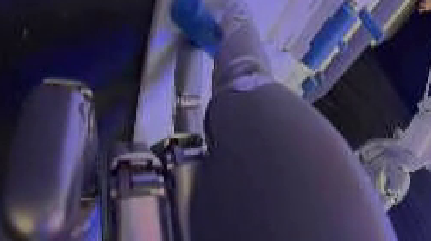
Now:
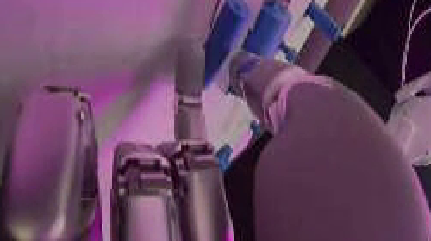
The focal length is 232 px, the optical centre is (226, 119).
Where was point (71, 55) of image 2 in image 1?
[232, 0]
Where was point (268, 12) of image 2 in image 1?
[344, 8]
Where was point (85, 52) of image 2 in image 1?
[239, 1]
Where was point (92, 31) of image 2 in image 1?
out of view
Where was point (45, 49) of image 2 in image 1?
out of view
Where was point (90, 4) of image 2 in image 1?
out of view
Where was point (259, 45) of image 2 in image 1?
[333, 31]
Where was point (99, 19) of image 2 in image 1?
out of view
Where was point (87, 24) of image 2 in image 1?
out of view
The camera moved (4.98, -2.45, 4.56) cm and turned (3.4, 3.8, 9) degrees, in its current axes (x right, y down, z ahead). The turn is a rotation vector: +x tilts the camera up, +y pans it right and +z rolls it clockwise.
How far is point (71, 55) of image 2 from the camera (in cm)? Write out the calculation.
In image 1: (232, 0)
Lens distortion: too large to triangulate
Depth ≈ 8.0 cm
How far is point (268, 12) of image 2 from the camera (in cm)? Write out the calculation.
In image 1: (344, 8)
Lens distortion: too large to triangulate
Depth ≈ 13.5 cm
